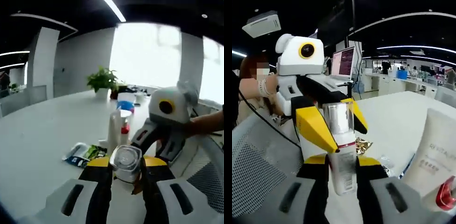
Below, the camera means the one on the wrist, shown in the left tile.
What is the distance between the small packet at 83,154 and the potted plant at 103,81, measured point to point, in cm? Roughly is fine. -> 81 centimeters
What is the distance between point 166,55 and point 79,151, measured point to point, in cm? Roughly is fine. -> 245 centimeters
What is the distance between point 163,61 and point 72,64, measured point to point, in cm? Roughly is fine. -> 247 centimeters
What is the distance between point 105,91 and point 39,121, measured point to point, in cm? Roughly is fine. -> 71 centimeters
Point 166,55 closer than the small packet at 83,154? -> no
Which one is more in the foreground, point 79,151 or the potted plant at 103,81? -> point 79,151
